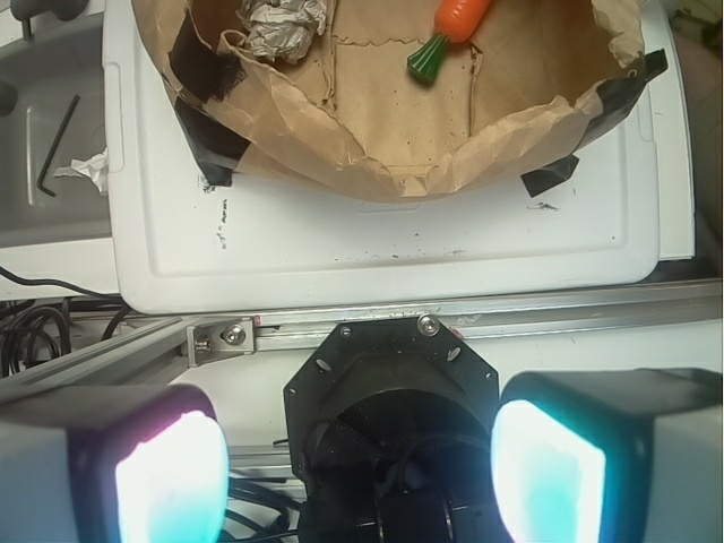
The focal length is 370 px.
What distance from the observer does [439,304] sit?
0.901ft

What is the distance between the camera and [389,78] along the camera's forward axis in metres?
0.271

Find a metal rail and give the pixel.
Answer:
(454, 324)

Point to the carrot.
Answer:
[454, 22]

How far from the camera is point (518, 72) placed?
25.4cm

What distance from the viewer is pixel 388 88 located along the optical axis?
0.271 m

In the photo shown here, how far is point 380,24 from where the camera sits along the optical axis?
0.884 feet

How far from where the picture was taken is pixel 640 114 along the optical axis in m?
0.270

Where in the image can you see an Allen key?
(55, 143)

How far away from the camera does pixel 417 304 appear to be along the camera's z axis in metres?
0.276

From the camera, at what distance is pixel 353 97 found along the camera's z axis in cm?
27.1
